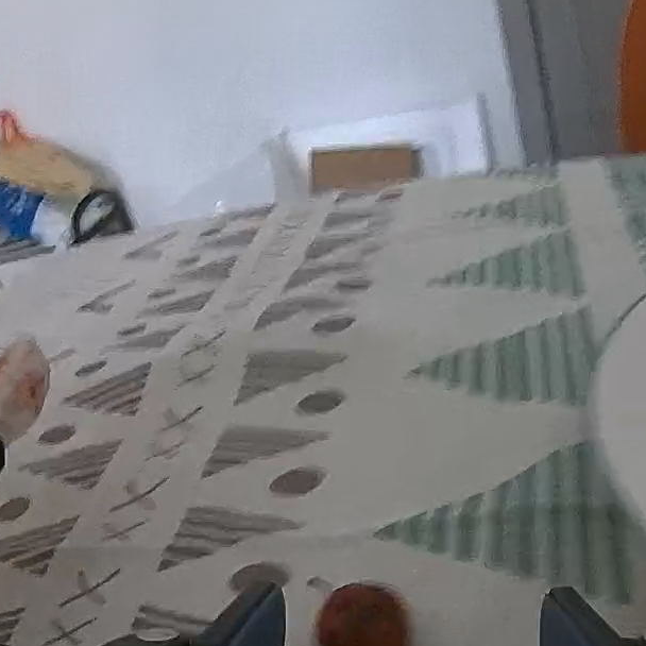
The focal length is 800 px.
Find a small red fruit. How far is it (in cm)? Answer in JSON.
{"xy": [366, 631], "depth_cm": 18.9}
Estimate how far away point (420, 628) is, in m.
0.207
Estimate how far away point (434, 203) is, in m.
0.474
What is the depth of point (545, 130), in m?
1.625
